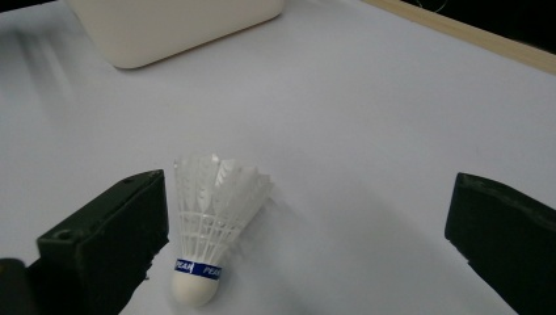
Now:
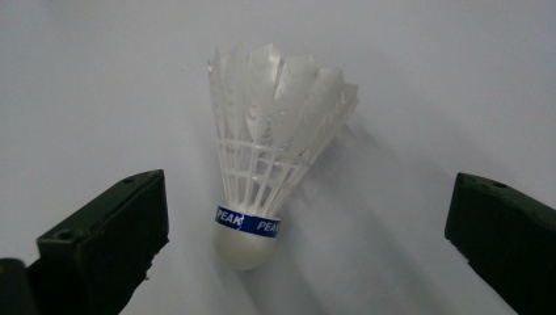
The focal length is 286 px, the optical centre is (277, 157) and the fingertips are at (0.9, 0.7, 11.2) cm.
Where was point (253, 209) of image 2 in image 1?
[201, 258]
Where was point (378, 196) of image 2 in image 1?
[294, 249]
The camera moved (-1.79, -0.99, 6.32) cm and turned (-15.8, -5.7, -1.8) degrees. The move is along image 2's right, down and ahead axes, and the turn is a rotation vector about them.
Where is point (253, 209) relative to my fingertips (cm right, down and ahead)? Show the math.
Match in image 1: (201, 258)
Lens distortion: small
With the camera's turn undone = (201, 258) rotated by (15.8, 5.7, 1.8) degrees = (232, 172)
Disparity in y = 172 - 209 = -37 px
Pixels from centre = 172 - 157 = 15 px
Depth = (focal length × move down - pixels from centre × move ahead) / disparity = (286 × (-0.99) - 15 × 6.32) / (-37) = (-283.14 - 94.8) / (-37) = -377.94 / (-37) = 10.2 cm
Right of the camera = (x - centre x) × depth / focal length = (253 - 277) × 10.2 / 286 = -0.9 cm
Down from the camera = (y - centre y) × depth / focal length = (209 - 157) × 10.2 / 286 = 1.9 cm
Offset = (right, down, depth) - fingertips = (-0.9, 1.9, 10.2) - (0.9, 0.7, 11.2) = (-1.8, 1.2, -1.0) cm
Between the fingers? yes
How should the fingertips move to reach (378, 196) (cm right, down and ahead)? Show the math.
Match in image 1: (294, 249)
Lens distortion: small
With the camera's turn undone = (294, 249) rotated by (15.8, 5.7, 1.8) degrees = (320, 168)
Disparity in x = 320 - 378 = -58 px
Pixels from centre = 320 - 277 = 43 px
Depth = (focal length × move right - pixels from centre × move ahead) / disparity = (286 × (-1.79) - 43 × 6.32) / (-58) = (-511.94 - 271.76) / (-58) = -783.7 / (-58) = 13.5 cm
Right of the camera = (x - centre x) × depth / focal length = (378 - 277) × 13.5 / 286 = 4.8 cm
Down from the camera = (y - centre y) × depth / focal length = (196 - 157) × 13.5 / 286 = 1.8 cm
Offset = (right, down, depth) - fingertips = (4.8, 1.8, 13.5) - (0.9, 0.7, 11.2) = (3.9, 1.1, 2.3) cm
Between the fingers? no
